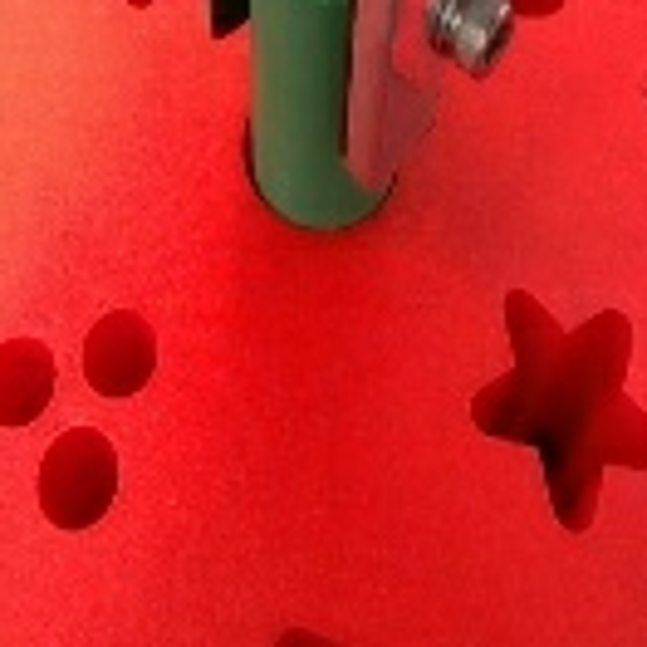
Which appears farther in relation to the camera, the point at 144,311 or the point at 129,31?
the point at 129,31

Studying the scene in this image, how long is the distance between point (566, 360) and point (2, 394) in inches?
4.68

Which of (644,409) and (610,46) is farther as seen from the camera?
(610,46)

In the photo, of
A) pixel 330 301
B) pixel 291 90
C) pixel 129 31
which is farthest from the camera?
pixel 129 31

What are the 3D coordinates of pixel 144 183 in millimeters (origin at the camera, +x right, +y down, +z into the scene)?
(-40, -23, 166)

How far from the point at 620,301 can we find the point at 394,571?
6.5cm

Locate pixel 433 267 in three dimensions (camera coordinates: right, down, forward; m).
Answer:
(0.023, -0.009, 0.163)

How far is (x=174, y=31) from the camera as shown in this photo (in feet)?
0.60

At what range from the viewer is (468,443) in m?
0.15

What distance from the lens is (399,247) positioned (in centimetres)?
16.4

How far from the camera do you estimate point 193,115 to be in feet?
0.57

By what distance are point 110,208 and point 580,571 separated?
107 mm

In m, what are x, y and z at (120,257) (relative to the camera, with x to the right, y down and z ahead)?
(-0.043, -0.011, 0.159)

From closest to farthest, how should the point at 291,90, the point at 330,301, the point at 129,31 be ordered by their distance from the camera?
the point at 291,90 < the point at 330,301 < the point at 129,31

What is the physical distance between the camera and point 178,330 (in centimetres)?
15.4

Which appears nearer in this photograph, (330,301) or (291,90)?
(291,90)

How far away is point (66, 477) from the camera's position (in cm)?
15.0

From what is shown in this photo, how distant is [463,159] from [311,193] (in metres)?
0.04

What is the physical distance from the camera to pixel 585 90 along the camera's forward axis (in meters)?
0.18

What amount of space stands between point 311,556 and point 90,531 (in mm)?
40

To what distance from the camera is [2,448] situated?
142 millimetres

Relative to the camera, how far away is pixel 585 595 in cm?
14.1

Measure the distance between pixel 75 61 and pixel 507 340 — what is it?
0.11 m
